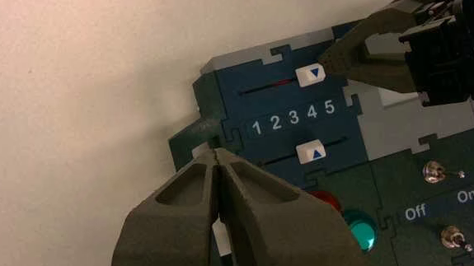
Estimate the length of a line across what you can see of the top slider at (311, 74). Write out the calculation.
True span ≈ 2.1 cm
Edge pixels: (297, 79), (324, 70)
Span in pixels = √((324 - 297)² + (79 - 70)²) = 28 px
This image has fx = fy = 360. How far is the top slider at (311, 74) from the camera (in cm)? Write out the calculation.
Distance from the camera = focal length · true span / span in pixels = 360 · 2.1 / 28 = 27.0 cm
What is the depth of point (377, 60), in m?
0.235
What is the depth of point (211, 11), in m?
0.360
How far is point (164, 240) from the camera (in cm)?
7.4
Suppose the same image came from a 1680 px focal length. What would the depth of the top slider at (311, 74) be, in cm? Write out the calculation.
Distance from the camera = focal length · true span / span in pixels = 1680 · 2.1 / 28 = 126.0 cm
